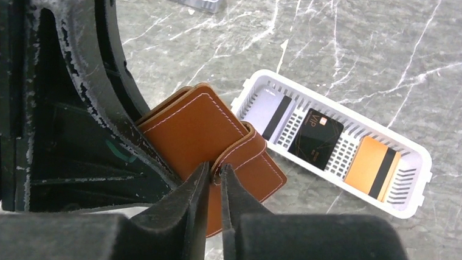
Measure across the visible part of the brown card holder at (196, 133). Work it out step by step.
Real size ~ 4.6 cm
Edge pixels: (178, 174), (252, 127)
Size in pixels = sqrt((252 - 178)**2 + (174 - 127)**2) = 88 px
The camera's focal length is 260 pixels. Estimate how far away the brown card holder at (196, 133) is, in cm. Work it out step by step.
Depth = focal length * real size / size in pixels = 260 * 4.6 / 88 = 13.6 cm
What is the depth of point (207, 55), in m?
0.448
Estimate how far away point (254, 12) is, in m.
0.475
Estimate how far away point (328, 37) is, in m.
0.460
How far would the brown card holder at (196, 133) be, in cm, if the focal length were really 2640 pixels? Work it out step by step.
Depth = focal length * real size / size in pixels = 2640 * 4.6 / 88 = 138.0 cm
